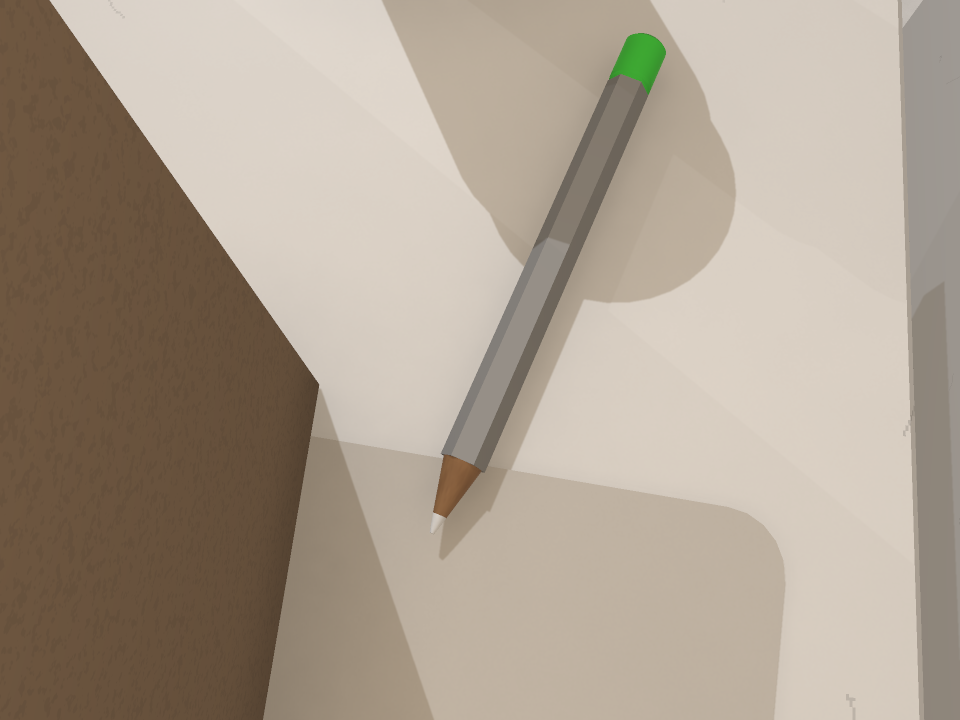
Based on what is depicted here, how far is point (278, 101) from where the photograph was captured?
0.246 meters

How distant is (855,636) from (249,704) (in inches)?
5.23

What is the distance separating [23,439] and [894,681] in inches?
7.59

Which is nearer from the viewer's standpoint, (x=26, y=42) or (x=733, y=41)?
(x=26, y=42)

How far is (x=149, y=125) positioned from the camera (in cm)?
24.5

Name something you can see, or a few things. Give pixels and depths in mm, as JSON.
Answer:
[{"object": "pencil", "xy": [546, 273], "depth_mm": 223}]

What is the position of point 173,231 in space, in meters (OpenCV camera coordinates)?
(-0.039, -0.016, 0.120)

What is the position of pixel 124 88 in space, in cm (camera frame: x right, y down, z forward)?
(-9.3, -7.1, 24.7)

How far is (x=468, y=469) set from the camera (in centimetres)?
21.2

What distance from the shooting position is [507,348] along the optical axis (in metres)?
0.218

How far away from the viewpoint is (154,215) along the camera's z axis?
113 millimetres

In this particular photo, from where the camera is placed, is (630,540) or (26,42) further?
(630,540)

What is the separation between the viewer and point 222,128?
24.4 cm

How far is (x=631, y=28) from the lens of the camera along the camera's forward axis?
0.252m

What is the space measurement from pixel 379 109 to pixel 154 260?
0.142 meters

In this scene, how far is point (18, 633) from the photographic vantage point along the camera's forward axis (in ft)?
0.300

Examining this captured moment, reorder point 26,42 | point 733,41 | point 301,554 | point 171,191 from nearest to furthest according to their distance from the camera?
point 26,42 → point 171,191 → point 301,554 → point 733,41

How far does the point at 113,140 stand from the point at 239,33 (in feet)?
0.547
